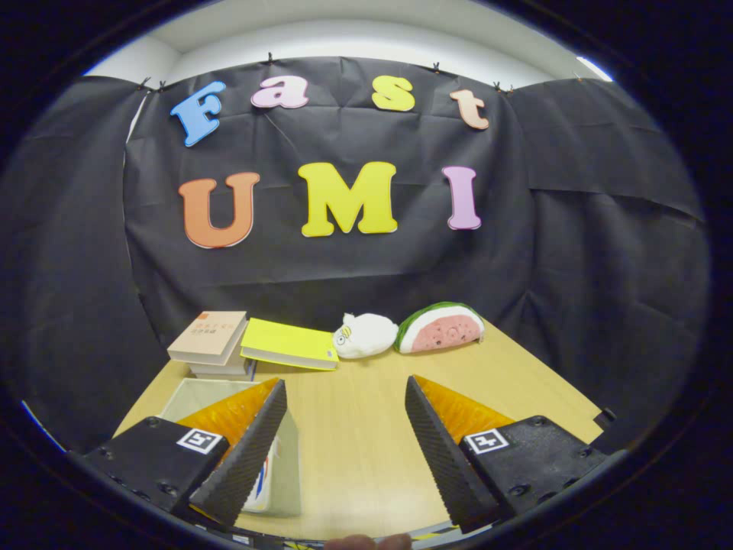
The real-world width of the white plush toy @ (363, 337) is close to 178 mm.
